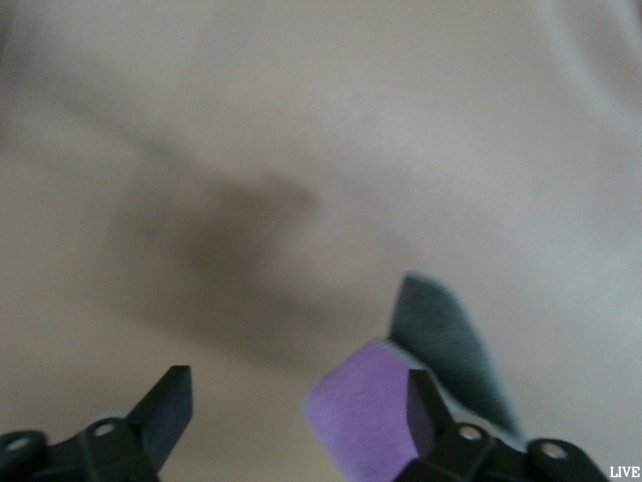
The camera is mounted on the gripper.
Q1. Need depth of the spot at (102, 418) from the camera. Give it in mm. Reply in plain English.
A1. About 400 mm.

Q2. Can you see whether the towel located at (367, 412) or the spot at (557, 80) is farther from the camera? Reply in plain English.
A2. The spot at (557, 80), it's more distant.

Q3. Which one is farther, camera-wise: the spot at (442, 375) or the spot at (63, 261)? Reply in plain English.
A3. The spot at (63, 261) is the farther one.

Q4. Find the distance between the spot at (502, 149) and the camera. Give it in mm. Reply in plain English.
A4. Depth: 380 mm.

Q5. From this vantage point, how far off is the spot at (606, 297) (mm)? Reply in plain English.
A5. It's about 516 mm away.

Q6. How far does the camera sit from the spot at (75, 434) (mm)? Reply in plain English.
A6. About 399 mm.

